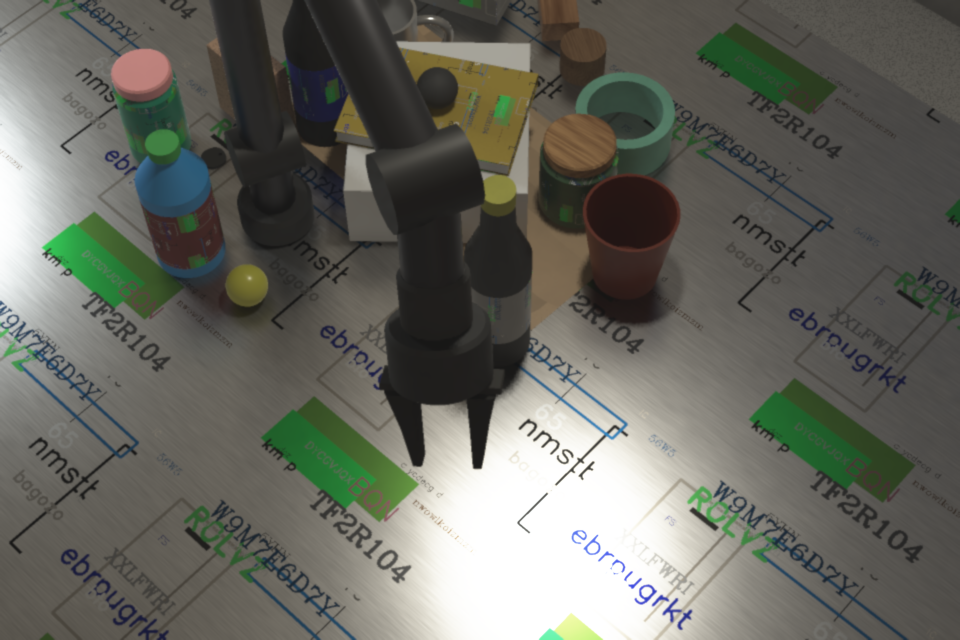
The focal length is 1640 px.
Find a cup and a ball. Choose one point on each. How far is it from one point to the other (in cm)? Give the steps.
Cup: pixel (629, 225), depth ≈ 157.4 cm
Ball: pixel (438, 87), depth ≈ 153.9 cm
Offset across the image ≈ 22.2 cm
Depth offset = 157.4 - 153.9 = 3.5 cm
Total distance = √(offset across the image² + depth offset²) = √(22.2² + 3.5²) = 22.5 cm
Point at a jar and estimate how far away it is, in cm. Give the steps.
Position in the image: (148, 99)
Edges: (119, 111), (180, 94)
Apparent span = √((180 - 119)² + (111 - 94)²) = 63 px
Actual span ≈ 6.0 cm
Distance = focal length × actual span / apparent span = 1640 × 6.0 / 63 = 156.2 cm
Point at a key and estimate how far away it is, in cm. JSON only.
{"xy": [214, 157], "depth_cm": 166.2}
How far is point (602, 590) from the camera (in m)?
1.406
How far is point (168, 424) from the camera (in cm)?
149.8
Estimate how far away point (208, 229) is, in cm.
154.3
